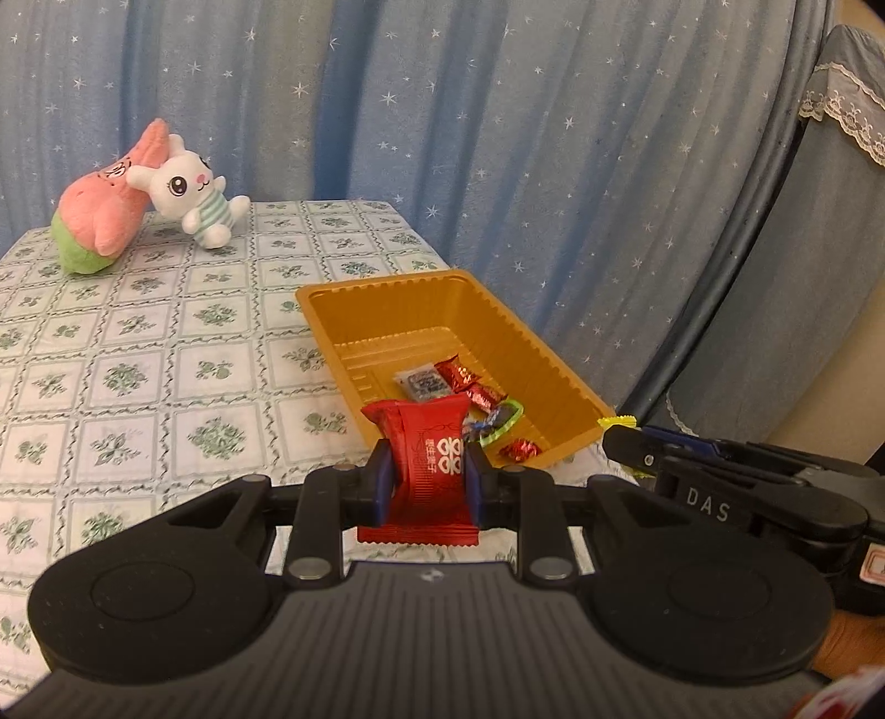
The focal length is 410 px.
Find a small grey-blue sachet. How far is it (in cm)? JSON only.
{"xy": [423, 382], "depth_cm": 38.5}
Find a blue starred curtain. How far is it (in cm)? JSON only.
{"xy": [498, 139], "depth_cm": 78.5}
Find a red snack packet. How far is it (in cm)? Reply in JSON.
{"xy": [429, 470], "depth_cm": 13.3}
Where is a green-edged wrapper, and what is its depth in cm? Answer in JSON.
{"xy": [506, 422], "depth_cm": 33.9}
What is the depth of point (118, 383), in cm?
32.0
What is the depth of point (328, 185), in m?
0.796
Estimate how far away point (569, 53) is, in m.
0.650
